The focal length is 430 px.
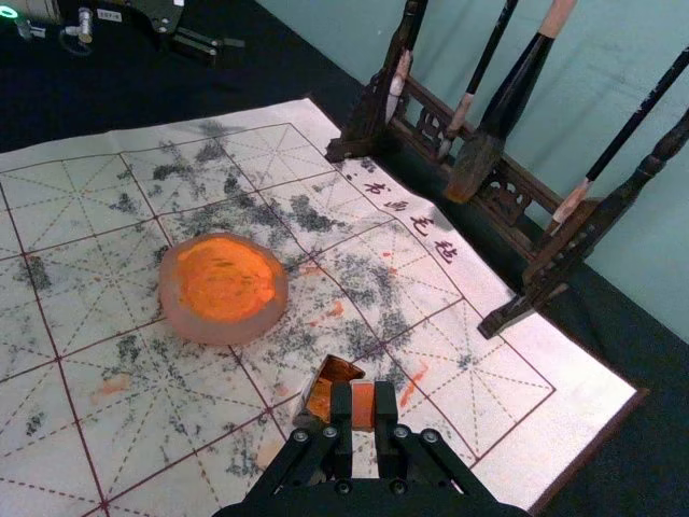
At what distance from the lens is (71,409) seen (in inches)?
9.86

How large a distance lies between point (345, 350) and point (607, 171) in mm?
301

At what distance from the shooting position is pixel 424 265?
1.251ft

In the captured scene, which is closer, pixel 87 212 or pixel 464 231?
pixel 87 212

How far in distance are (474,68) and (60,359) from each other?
19.00 inches

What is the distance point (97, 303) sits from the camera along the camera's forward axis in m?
0.299

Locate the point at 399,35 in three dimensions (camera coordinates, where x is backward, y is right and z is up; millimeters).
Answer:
(-397, 55, 211)

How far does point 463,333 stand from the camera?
1.134ft

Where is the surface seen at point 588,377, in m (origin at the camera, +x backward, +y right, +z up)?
(-0.335, 0.197, -0.095)

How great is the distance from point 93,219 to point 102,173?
0.058m

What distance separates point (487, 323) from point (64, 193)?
373 mm

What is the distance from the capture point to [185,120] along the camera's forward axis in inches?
18.55

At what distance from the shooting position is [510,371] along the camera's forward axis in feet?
1.081

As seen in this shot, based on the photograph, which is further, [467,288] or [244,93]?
[244,93]

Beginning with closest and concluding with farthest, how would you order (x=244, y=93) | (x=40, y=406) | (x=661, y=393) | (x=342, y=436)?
(x=342, y=436), (x=40, y=406), (x=661, y=393), (x=244, y=93)

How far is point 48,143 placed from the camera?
1.309ft

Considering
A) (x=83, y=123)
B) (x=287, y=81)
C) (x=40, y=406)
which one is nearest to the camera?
(x=40, y=406)

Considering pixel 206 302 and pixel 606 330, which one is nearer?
pixel 206 302

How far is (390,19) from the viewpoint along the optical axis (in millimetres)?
547

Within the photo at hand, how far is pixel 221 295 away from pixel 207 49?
214 mm

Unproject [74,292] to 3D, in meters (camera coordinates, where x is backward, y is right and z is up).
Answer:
(-0.301, -0.191, -0.024)

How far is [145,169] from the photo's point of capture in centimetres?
40.3

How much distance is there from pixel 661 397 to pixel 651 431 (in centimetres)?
3.8
